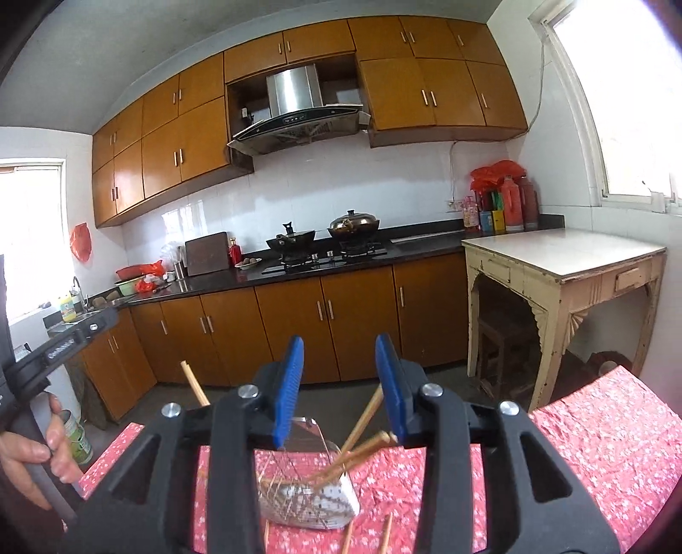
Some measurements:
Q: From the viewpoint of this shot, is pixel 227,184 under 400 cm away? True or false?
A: true
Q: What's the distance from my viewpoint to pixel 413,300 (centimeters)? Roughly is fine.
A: roughly 135 cm
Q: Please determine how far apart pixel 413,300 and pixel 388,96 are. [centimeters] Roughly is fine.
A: roughly 121 cm
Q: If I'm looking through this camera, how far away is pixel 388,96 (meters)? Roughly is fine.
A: roughly 1.27 m
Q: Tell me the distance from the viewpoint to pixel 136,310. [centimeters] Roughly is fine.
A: roughly 149 cm
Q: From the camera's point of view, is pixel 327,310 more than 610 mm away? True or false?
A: true
